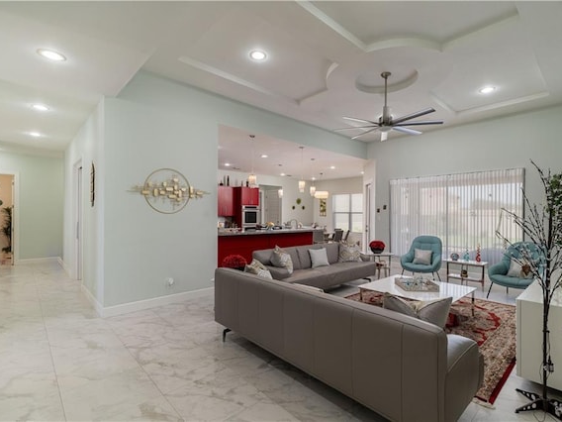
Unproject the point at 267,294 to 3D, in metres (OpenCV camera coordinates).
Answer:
(-0.11, 0.70, 2.62)

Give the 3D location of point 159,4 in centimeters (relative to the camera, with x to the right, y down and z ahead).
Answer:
(-90, -154, 236)

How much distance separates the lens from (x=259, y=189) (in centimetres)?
1100

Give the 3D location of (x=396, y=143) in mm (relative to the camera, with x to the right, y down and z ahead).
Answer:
(2800, -1637, 7361)

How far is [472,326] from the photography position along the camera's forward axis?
3535 mm

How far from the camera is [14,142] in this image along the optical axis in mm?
6607

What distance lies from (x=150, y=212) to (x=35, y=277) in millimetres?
3833

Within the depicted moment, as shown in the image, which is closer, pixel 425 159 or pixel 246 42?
pixel 246 42

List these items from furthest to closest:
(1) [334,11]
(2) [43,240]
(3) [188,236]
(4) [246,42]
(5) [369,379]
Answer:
(2) [43,240]
(3) [188,236]
(4) [246,42]
(1) [334,11]
(5) [369,379]

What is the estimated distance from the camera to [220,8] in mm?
2769

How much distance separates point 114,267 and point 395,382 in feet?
11.9

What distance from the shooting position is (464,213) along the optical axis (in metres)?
6.20

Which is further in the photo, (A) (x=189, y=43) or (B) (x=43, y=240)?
(B) (x=43, y=240)

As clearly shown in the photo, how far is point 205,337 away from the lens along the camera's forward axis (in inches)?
131

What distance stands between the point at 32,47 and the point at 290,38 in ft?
7.82

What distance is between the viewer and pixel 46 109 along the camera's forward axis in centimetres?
459

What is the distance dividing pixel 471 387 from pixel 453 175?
5494 mm

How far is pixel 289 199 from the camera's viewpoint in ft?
41.3

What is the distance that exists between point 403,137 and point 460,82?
2803 mm

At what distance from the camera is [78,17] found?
2.43 m

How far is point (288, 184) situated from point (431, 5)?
9922mm

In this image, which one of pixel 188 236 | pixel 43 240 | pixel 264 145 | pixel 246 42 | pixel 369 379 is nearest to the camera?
pixel 369 379

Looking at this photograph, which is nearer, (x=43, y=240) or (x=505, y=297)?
(x=505, y=297)
